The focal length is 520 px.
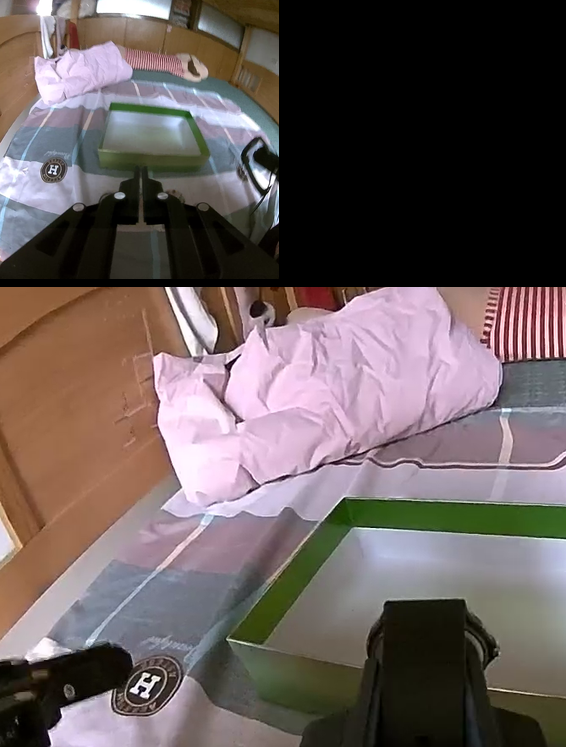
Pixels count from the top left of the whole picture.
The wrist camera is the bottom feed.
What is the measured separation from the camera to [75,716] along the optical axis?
47.0cm

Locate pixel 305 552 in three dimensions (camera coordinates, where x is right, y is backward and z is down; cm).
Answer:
(2.0, -47.0, 3.2)

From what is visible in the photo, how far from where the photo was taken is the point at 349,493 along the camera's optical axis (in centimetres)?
67.9

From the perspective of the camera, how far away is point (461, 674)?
0.10 meters

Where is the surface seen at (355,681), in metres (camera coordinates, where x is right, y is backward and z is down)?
(0.044, -0.328, 0.108)

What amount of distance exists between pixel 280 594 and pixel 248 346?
518 millimetres

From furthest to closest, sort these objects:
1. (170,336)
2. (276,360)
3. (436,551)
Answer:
1. (170,336)
2. (276,360)
3. (436,551)

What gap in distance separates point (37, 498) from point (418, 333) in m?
0.63

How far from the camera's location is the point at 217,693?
439 mm

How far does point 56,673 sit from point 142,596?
1.464 feet

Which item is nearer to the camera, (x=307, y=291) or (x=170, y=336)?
(x=170, y=336)

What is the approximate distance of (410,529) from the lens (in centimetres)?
49.3

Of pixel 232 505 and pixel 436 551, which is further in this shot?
pixel 232 505

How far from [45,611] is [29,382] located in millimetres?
303

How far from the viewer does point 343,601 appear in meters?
0.49

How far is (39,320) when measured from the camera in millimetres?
640

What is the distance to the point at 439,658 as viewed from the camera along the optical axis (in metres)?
0.10
